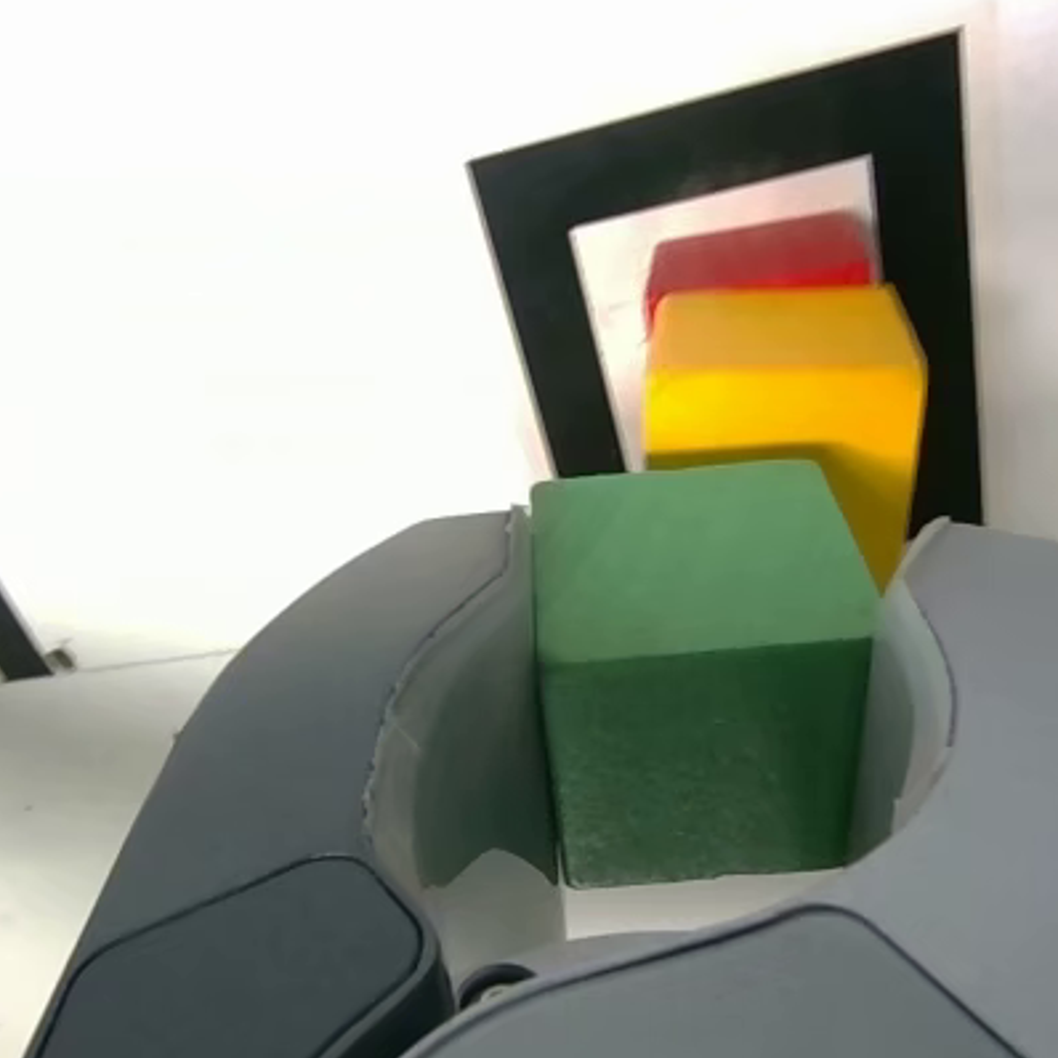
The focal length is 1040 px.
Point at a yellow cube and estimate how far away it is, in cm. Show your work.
Location: (806, 373)
Edge pixels: (643, 416), (919, 440)
Apparent size = sqrt((919 - 643)**2 + (440 - 416)**2) = 277 px
True size ~ 3.9 cm
Depth = focal length * true size / apparent size = 1040 * 3.9 / 277 = 14.6 cm
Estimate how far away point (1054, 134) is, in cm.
19.6
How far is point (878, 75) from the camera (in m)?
0.20
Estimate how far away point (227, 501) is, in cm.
27.2
